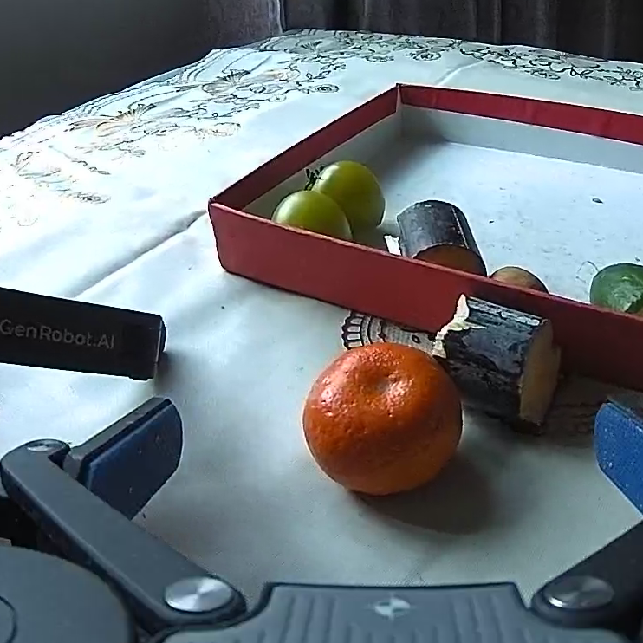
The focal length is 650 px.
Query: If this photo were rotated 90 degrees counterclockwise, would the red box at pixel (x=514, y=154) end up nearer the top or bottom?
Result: top
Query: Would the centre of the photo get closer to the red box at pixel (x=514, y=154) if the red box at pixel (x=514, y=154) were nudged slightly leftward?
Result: yes
